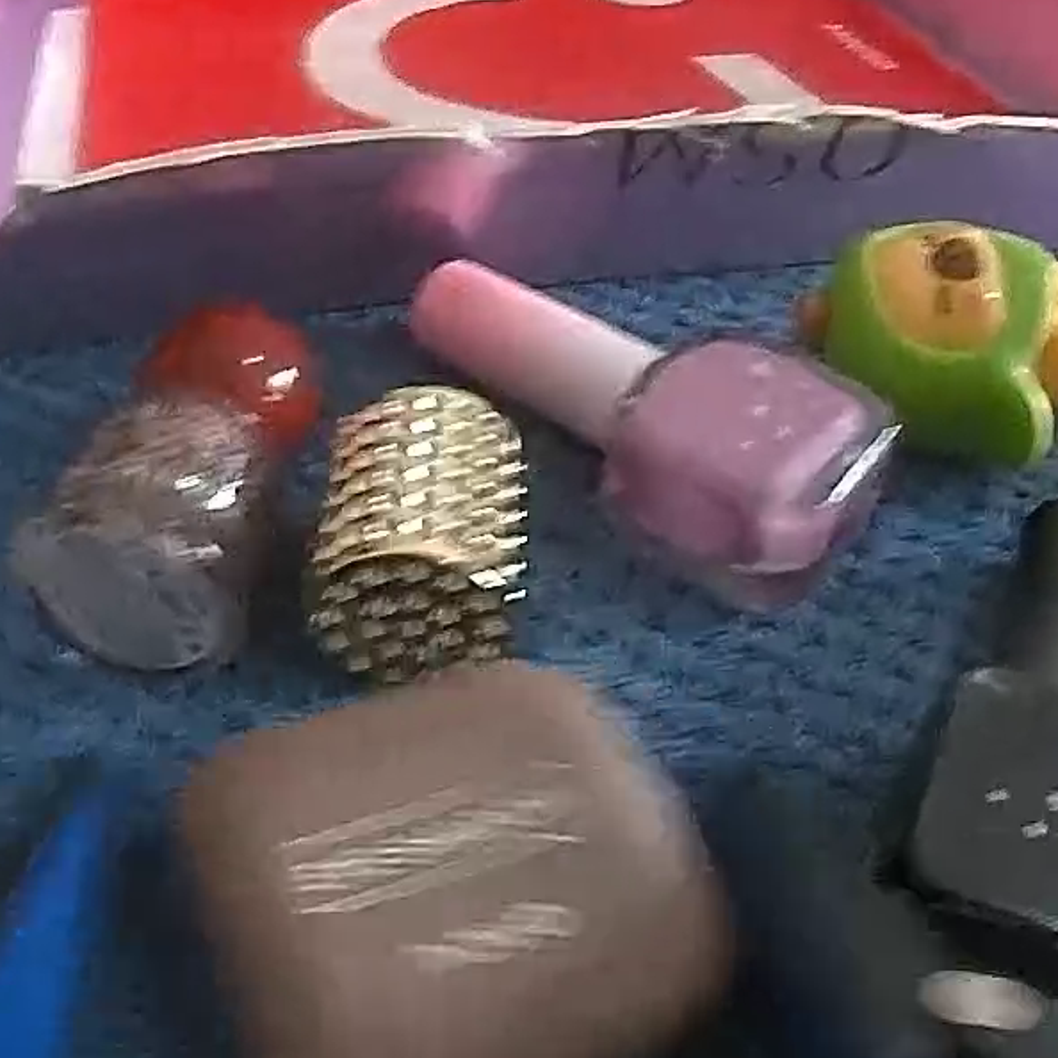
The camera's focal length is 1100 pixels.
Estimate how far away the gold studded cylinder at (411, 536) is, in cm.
13.0
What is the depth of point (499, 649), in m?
0.131
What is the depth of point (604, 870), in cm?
9.8
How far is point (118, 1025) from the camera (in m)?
0.103
